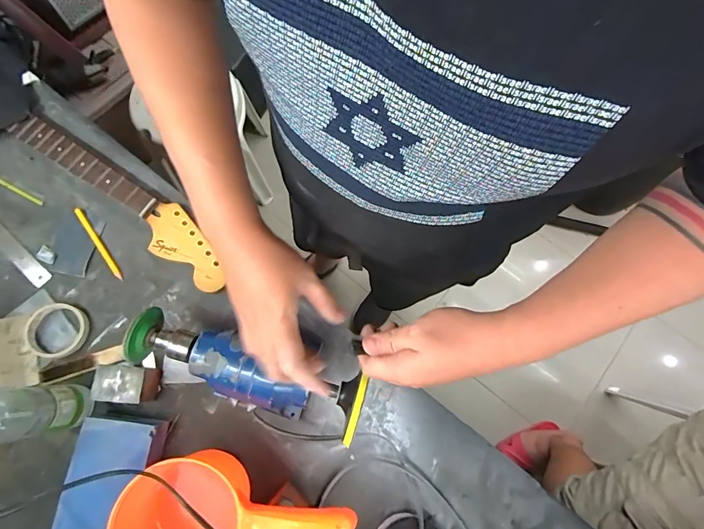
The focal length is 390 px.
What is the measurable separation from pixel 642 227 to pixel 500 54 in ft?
0.855

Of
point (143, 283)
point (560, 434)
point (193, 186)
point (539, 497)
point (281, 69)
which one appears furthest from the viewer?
point (560, 434)

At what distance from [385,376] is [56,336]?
0.593 m

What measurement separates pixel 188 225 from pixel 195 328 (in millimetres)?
179

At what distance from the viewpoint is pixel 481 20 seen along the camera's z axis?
0.539ft

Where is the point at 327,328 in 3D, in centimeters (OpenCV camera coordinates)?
(-4.2, 10.7, 64.1)

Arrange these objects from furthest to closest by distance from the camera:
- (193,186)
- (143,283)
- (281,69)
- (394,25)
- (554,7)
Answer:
(143,283), (193,186), (281,69), (394,25), (554,7)

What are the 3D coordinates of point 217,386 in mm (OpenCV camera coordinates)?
(-176, 159, 504)

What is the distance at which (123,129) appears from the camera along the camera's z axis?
123.6cm

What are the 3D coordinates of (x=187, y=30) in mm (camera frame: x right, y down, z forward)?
(-144, -205, 339)

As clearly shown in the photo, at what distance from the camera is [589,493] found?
82.3 centimetres

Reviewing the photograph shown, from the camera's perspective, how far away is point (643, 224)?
0.342 m

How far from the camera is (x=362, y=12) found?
201 millimetres

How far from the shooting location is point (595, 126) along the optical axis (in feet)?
0.617

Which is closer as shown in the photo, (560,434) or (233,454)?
(233,454)

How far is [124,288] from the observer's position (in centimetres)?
65.9

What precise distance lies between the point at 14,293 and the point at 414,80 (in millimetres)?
774

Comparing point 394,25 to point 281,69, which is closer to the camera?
point 394,25

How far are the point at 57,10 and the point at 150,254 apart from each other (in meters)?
0.999

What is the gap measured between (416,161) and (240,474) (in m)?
0.544

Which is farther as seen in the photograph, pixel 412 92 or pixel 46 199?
pixel 46 199

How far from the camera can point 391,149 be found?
0.908 feet

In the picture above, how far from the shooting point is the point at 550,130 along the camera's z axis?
197 mm
